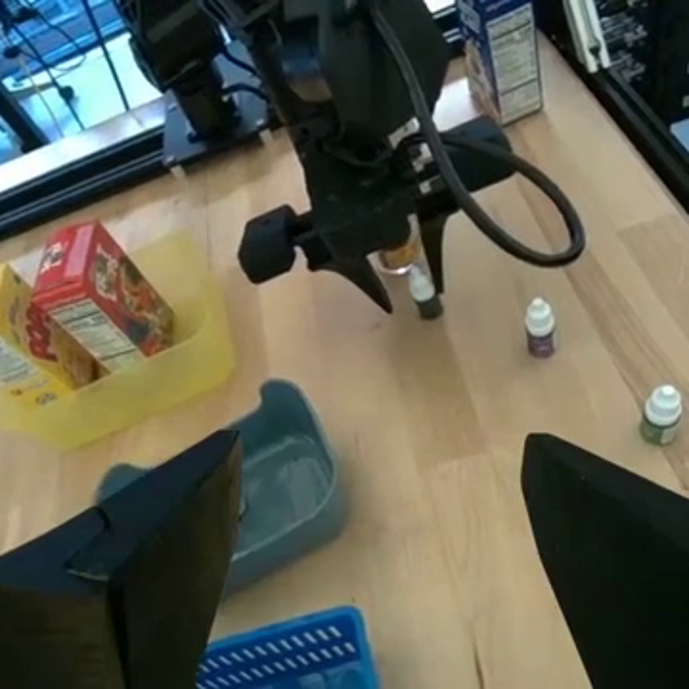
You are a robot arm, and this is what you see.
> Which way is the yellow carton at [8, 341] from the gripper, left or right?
left
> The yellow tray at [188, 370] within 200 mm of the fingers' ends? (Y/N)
N
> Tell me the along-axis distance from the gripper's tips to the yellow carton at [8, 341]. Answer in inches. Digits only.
12.6
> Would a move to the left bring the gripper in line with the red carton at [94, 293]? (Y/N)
Y
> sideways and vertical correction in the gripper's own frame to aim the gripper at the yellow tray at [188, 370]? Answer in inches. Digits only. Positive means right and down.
(-4.5, 4.7)
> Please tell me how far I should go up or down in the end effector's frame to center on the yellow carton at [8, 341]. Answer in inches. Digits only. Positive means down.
3.5
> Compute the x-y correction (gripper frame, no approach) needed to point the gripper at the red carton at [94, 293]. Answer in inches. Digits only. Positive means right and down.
(-6.9, 2.3)
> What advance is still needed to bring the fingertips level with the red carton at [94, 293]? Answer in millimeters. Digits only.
333
